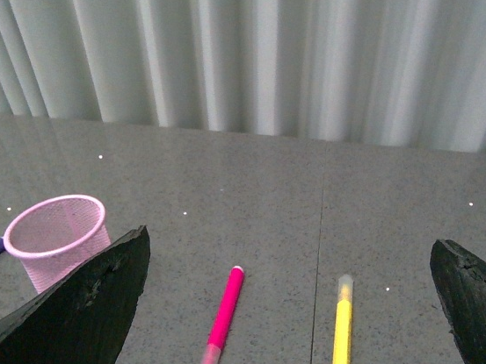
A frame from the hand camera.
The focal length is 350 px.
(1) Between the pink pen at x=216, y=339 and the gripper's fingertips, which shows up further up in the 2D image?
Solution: The gripper's fingertips.
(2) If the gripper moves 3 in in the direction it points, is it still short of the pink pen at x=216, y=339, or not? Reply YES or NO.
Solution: YES.
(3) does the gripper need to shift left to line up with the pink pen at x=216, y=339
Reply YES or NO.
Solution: YES.
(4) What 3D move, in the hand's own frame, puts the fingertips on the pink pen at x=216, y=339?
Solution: Left by 2.0 in, down by 9.1 in and forward by 4.9 in.
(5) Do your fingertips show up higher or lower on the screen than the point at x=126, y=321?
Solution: Higher.
